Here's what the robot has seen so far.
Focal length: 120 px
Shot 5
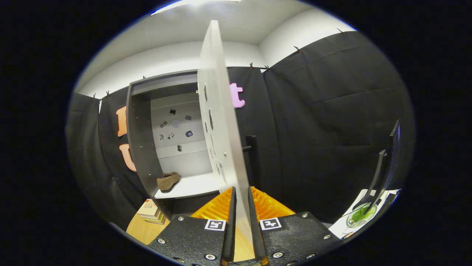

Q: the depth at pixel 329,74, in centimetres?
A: 58 centimetres or so.
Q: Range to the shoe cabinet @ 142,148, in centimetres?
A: The shoe cabinet @ 142,148 sits about 43 centimetres away.
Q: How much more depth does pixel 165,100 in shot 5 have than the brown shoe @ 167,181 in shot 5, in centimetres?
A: by 19 centimetres
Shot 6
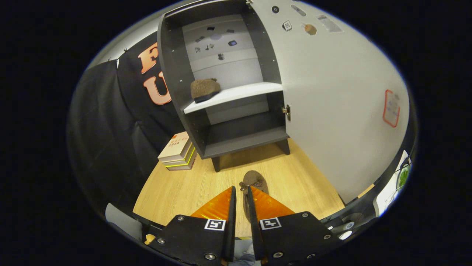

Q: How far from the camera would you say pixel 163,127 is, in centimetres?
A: Its depth is about 77 centimetres.
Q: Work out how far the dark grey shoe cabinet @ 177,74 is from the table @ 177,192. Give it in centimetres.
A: Roughly 52 centimetres.
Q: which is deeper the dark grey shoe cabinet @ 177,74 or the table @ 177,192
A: It would be the table.
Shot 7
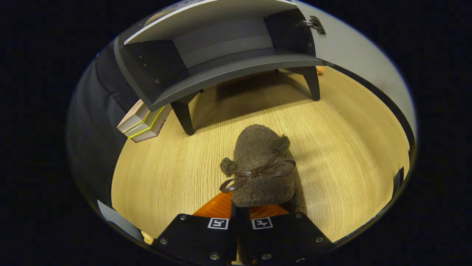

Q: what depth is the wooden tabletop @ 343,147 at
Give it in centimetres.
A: The wooden tabletop @ 343,147 sits about 14 centimetres away.
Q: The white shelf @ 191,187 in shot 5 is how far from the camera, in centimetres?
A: I'd estimate 50 centimetres.
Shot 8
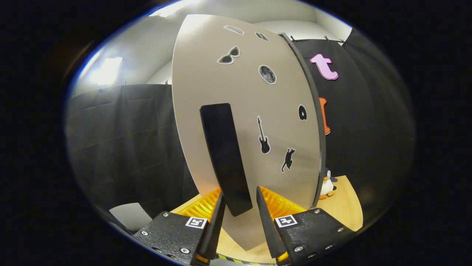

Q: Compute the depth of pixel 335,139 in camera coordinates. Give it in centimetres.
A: Approximately 70 centimetres.
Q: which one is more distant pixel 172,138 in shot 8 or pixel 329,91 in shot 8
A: I think pixel 172,138 in shot 8.
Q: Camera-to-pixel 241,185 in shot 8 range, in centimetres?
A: It's roughly 14 centimetres from the lens.
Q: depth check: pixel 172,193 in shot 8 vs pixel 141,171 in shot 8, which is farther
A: Probably pixel 172,193 in shot 8.
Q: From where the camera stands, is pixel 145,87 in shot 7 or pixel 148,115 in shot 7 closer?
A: Closer: pixel 145,87 in shot 7
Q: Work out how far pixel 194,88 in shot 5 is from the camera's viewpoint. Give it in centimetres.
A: It's 59 centimetres away.
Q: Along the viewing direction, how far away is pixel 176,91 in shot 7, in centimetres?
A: Somewhere near 16 centimetres.
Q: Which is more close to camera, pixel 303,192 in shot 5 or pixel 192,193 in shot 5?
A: It looks like pixel 192,193 in shot 5 is nearer.
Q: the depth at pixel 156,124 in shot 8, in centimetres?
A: I'd estimate 85 centimetres.
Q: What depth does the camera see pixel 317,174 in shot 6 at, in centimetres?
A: About 34 centimetres from the camera.
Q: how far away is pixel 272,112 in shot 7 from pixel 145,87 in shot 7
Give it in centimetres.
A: About 25 centimetres.
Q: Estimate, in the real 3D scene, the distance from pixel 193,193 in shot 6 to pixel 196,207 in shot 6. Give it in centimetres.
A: About 7 centimetres apart.
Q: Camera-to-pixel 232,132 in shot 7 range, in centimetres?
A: Roughly 23 centimetres.
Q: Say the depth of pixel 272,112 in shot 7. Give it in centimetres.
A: 24 centimetres from the camera.
